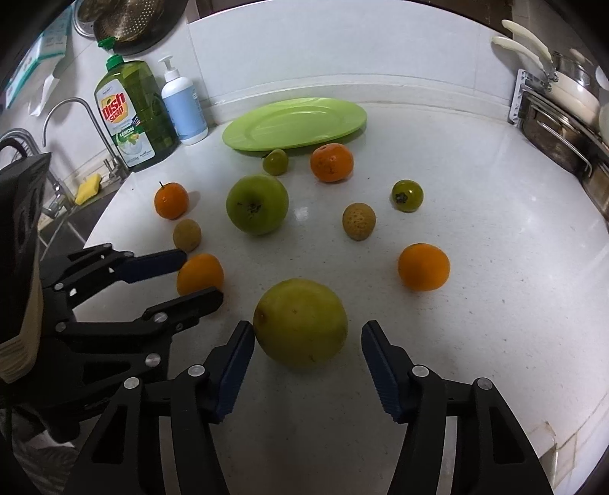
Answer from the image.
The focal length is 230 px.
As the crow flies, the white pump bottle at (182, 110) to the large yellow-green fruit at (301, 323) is 16.1 inches.
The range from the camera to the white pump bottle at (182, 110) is 11.8 inches.
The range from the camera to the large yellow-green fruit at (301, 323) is 3.9 inches.
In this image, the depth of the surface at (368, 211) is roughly 6.5 inches.
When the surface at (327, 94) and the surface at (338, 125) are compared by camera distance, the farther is the surface at (327, 94).
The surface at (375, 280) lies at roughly 6.2 inches from the camera.
